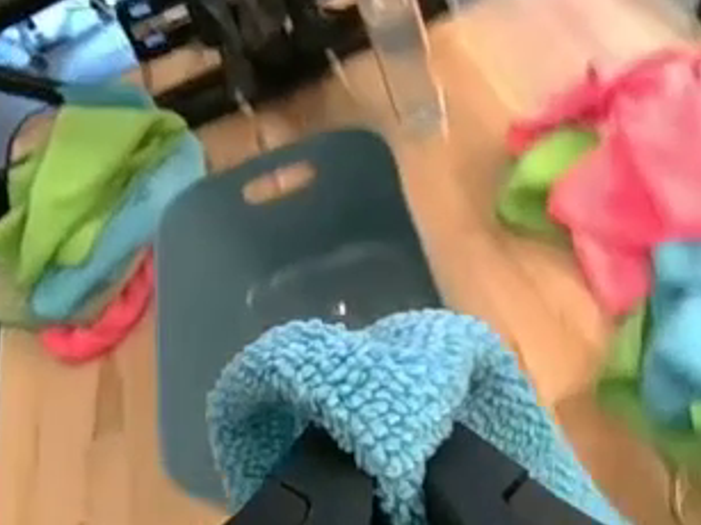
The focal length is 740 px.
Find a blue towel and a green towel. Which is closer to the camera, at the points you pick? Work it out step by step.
Blue towel: pixel (414, 375), depth ≈ 8.8 cm
Green towel: pixel (108, 142), depth ≈ 69.9 cm
Compare the depths: 8.8 < 69.9
Answer: blue towel
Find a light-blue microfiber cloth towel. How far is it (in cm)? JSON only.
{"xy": [67, 286], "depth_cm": 67.3}
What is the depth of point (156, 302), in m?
0.523
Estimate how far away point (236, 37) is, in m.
0.550
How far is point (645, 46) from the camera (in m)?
0.634
